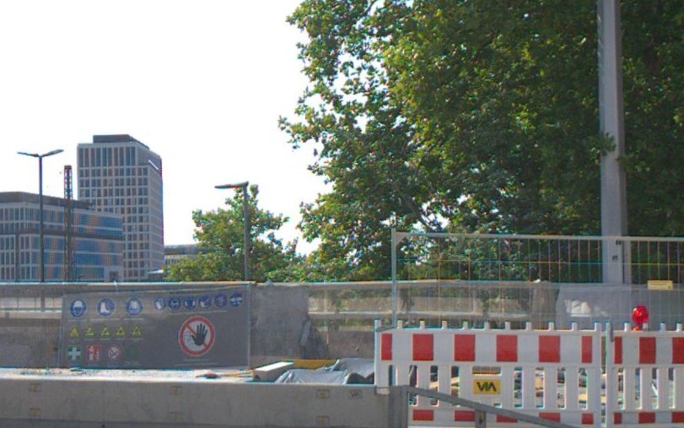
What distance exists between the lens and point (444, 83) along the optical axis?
82.1ft

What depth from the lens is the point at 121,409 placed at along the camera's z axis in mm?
13591

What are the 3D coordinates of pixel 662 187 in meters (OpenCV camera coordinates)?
(5.20, -0.40, 22.83)

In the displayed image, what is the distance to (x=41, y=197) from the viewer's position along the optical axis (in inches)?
1939

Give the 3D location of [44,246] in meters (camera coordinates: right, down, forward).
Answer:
(-10.91, 1.14, 49.22)

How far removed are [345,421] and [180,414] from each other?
5.47ft

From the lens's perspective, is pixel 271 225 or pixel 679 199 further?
pixel 271 225

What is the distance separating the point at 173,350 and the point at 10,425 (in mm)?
9521

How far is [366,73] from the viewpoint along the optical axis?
30.3m

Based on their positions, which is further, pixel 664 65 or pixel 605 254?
pixel 664 65

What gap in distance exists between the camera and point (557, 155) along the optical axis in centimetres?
2328

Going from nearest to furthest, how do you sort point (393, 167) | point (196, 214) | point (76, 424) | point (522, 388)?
1. point (76, 424)
2. point (522, 388)
3. point (393, 167)
4. point (196, 214)

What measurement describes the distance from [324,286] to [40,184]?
28493 mm

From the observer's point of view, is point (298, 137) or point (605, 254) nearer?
point (605, 254)

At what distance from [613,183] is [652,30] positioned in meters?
2.65

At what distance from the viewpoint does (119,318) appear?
23.5 meters

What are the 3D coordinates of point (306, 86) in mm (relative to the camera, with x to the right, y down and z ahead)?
(-782, -2674, 30102)

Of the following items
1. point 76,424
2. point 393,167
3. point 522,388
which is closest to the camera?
point 76,424

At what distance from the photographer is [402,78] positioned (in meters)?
24.3

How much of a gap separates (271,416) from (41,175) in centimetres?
3767

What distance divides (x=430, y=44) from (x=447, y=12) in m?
1.12

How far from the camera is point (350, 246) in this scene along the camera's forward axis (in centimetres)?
2881

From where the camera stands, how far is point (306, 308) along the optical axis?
2307cm
